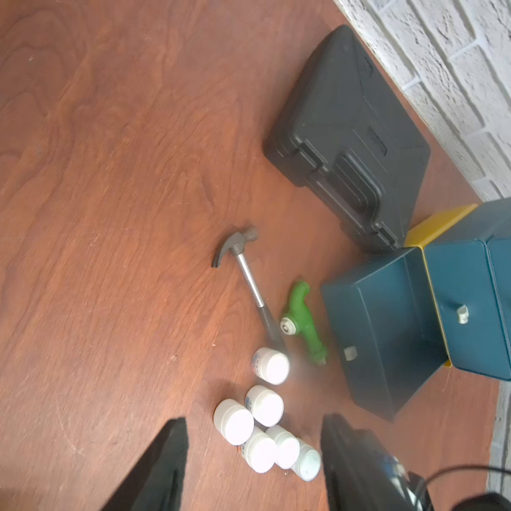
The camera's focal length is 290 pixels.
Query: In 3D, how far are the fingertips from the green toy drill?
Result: The green toy drill sits 277 millimetres from the gripper's fingertips.
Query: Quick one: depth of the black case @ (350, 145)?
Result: The depth of the black case is 353 millimetres.
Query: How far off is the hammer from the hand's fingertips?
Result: Measured at the fingertips, my distance to the hammer is 248 millimetres.
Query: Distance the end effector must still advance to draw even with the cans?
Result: Looking down the gripper's axis, the fingertips are behind the cans by 127 millimetres.
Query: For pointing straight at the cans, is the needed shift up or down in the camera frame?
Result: For pointing at the cans, the required shift in the wrist image is down.
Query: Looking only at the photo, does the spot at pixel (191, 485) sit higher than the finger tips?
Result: No.
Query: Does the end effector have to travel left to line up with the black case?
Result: no
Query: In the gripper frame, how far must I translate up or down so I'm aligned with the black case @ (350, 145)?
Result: In gripper coordinates, the vertical correction needed to align with the black case @ (350, 145) is 49 millimetres up.
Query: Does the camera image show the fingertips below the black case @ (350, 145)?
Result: Yes.
